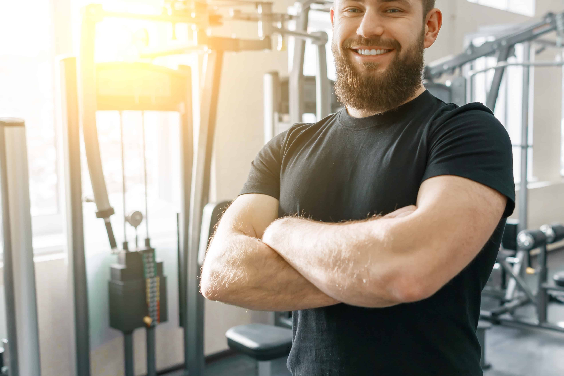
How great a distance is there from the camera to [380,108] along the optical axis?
1083mm

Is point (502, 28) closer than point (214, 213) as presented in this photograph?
No

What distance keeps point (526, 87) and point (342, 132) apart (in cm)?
338

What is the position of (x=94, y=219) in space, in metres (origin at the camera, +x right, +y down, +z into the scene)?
(-1.04, 0.17, 3.18)

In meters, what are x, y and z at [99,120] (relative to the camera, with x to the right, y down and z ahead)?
(-1.02, -0.38, 3.21)

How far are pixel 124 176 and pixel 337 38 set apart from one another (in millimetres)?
1969

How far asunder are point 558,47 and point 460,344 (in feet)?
13.3

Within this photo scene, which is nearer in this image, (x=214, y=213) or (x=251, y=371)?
(x=214, y=213)

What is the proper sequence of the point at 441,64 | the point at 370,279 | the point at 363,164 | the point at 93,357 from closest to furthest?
the point at 370,279
the point at 363,164
the point at 93,357
the point at 441,64

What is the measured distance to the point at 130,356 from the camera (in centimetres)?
290

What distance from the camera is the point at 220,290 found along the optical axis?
1096 mm

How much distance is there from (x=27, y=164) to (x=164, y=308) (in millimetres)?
1376

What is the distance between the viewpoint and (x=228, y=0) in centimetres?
230

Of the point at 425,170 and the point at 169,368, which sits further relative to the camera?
the point at 169,368

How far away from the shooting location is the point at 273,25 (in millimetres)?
2411

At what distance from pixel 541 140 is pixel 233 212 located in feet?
19.0

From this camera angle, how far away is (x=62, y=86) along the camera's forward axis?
8.11 ft

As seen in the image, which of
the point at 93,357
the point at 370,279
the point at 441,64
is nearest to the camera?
the point at 370,279

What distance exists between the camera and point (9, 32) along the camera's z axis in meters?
2.83

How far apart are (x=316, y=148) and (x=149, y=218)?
2455mm

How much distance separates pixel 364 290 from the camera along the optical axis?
894 mm

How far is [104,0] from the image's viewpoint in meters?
3.07

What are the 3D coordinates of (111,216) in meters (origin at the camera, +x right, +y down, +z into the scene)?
(-0.79, 0.13, 2.65)
